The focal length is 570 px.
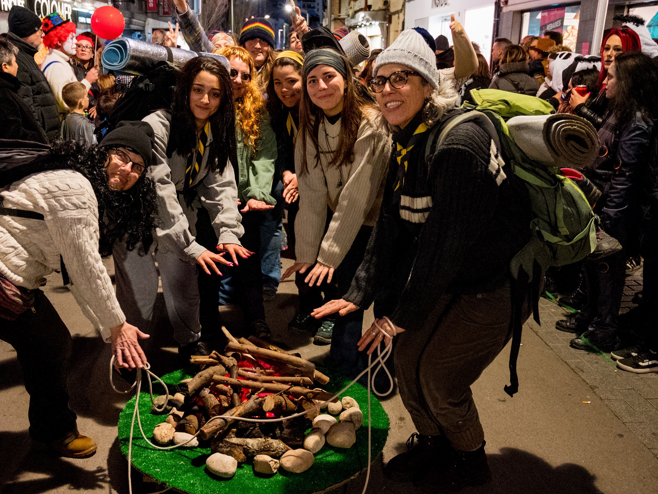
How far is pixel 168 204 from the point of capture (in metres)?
3.29

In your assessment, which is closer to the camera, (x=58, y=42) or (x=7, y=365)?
(x=7, y=365)

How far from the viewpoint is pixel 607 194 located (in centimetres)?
430

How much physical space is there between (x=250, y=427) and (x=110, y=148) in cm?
151

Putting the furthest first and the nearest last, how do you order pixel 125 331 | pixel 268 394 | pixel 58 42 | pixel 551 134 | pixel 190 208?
1. pixel 58 42
2. pixel 190 208
3. pixel 268 394
4. pixel 125 331
5. pixel 551 134

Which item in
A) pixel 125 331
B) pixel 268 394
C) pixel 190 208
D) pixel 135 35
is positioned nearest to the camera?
pixel 125 331

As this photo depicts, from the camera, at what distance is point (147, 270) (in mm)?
3519

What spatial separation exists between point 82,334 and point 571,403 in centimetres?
351

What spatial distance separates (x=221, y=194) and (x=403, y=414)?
1.76 m

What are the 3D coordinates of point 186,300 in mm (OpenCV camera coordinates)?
(-910, 341, 3606)

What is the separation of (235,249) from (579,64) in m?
4.05

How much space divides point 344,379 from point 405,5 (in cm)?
2533

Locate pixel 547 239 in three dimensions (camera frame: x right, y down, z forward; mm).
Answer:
(866, -29, 2333)

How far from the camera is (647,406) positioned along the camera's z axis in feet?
12.1

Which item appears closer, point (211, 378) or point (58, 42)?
point (211, 378)

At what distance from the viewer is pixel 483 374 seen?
3989mm

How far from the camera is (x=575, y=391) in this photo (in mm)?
3829

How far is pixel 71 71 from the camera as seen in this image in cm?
575

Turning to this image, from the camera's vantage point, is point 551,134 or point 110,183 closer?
point 551,134

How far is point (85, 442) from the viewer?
115 inches

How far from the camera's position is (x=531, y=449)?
3.22 meters

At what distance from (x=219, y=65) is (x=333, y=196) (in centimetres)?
105

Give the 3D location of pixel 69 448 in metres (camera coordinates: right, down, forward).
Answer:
(-1.33, 1.03, 2.88)
